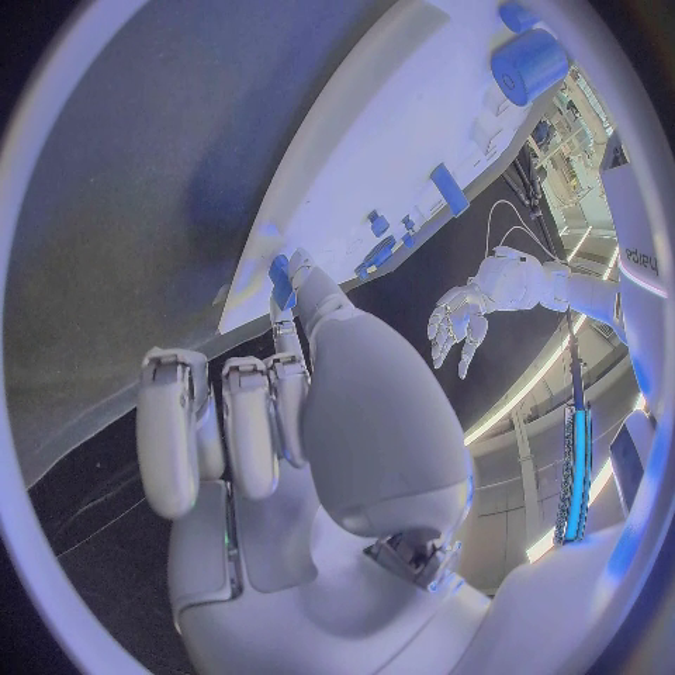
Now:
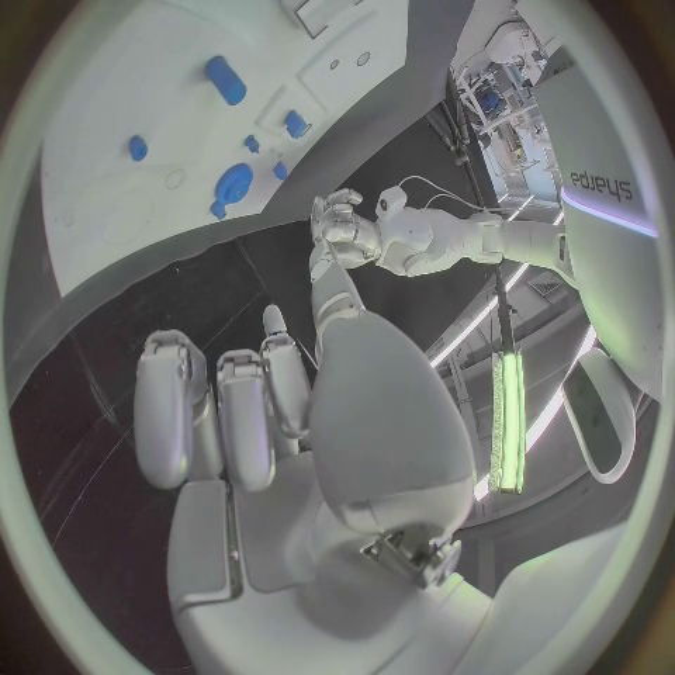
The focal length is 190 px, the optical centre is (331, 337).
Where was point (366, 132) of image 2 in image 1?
hidden
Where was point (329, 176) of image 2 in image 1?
[424, 235]
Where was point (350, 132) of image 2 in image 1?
hidden
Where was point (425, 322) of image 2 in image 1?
[496, 374]
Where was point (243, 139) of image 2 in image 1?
[402, 216]
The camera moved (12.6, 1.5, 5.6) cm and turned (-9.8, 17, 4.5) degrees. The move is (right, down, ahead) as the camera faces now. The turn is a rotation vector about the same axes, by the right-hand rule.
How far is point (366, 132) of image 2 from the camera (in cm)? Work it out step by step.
Match in image 1: hidden, so can't triangulate
Depth by eye ~ 38.0 cm
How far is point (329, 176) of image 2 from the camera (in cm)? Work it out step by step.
Match in image 1: (424, 235)
Lens distortion: too large to triangulate
Depth by eye ~ 52.3 cm
